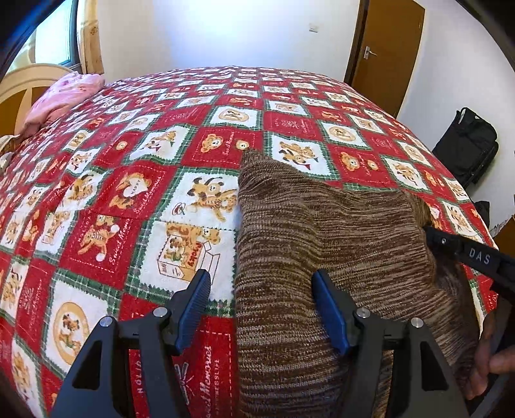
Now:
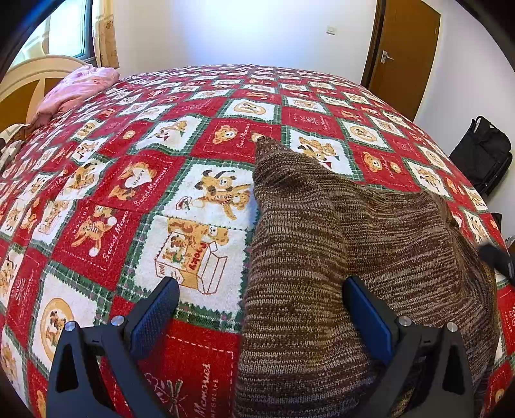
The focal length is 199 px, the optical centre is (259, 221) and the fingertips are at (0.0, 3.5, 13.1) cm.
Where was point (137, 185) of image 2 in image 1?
[134, 194]
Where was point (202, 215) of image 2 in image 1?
[196, 219]
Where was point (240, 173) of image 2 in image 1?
[227, 179]
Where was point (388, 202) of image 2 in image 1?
[363, 200]
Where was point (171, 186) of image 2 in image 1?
[166, 194]
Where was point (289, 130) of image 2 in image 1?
[271, 136]
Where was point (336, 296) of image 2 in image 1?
[308, 281]
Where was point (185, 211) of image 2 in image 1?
[181, 216]
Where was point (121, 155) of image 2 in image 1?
[116, 166]
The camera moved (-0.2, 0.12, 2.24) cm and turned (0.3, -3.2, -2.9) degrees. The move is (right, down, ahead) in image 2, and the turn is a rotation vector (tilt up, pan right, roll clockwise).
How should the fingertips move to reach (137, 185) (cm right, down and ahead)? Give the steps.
In image 1: (134, 194)
Lens distortion: noticeable, but triangulation still works here
With the camera's turn undone = (134, 194) rotated by (-0.3, 3.2, 2.9) degrees = (150, 190)
Shift in x = 150 - 137 = 13 px
Pixels from centre = 150 - 259 = -109 px
Depth = (focal length * move right - pixels from centre * move ahead) / shift = (199 * (-0.2) - (-109) * 2.24) / 13 = (-39.8 - (-244.16)) / 13 = 204.36 / 13 = 15.7 cm
Right of the camera ≈ -11.4 cm
Down from the camera ≈ -3.4 cm
From the fingertips = (right, down, depth) - fingertips = (-11.4, -3.4, 15.7) - (0.0, 3.5, 13.1) = (-11.4, -6.9, 2.6) cm
Is that point where the fingertips would close? no
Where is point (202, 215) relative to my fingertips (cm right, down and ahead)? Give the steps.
In image 1: (196, 219)
Lens distortion: small
With the camera's turn undone = (196, 219) rotated by (-0.3, 3.2, 2.9) degrees = (208, 217)
Shift in x = 208 - 202 = 6 px, too small to triangulate
Estimated depth ≈ 14.3 cm
Right of the camera = (x - centre x) * depth / focal length = (202 - 259) * 14.3 / 199 = -4.1 cm
Down from the camera = (y - centre y) * depth / focal length = (215 - 221) * 14.3 / 199 = -0.4 cm
From the fingertips = (right, down, depth) - fingertips = (-4.1, -0.4, 14.3) - (0.0, 3.5, 13.1) = (-4.1, -3.9, 1.2) cm
Is that point where the fingertips would close? no
